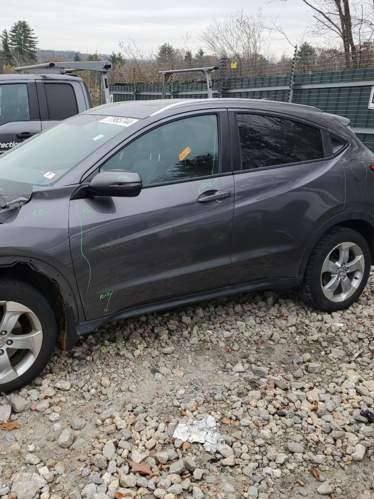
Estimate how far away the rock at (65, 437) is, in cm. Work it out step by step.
Edges: (66, 428), (66, 448)
Actual size ≈ 11.5 cm
Apparent size = 448 − 428 = 20 px
Focal length ≈ 470 px
Depth = focal length × actual size ÷ apparent size = 470 × 11.5 ÷ 20 = 270.2 cm
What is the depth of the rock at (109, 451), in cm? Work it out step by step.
Edges: (109, 440), (109, 460)
Actual size ≈ 11.0 cm
Apparent size = 460 − 440 = 20 px
Depth = focal length × actual size ÷ apparent size = 470 × 11.0 ÷ 20 = 258.5 cm
